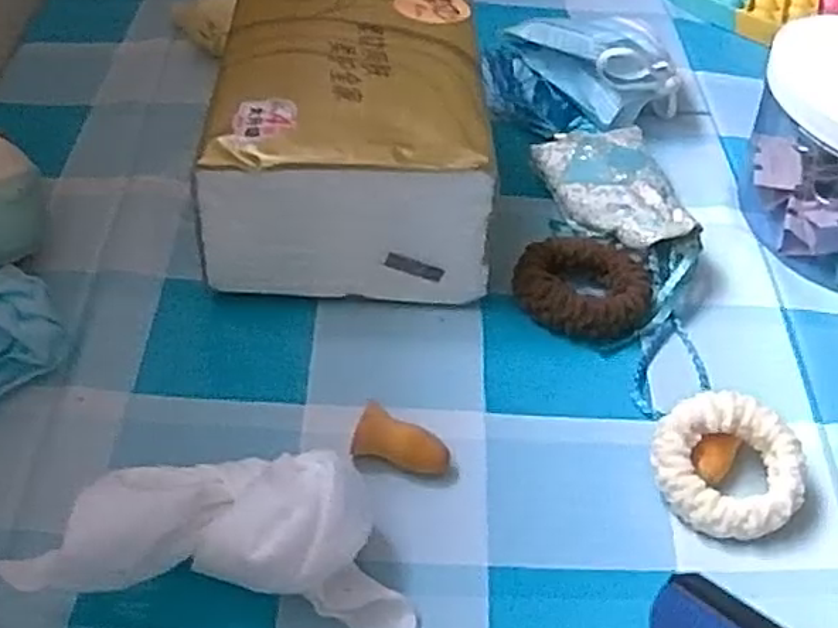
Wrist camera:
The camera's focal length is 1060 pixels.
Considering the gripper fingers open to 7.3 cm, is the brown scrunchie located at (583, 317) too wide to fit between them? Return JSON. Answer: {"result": false}
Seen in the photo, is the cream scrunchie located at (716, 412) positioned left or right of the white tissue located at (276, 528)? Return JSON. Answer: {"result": "right"}
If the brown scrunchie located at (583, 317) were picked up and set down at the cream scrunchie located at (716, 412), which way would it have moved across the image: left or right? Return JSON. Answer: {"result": "right"}
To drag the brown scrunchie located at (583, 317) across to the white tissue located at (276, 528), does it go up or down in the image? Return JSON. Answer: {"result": "down"}
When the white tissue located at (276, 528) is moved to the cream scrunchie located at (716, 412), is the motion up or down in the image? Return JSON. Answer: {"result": "up"}
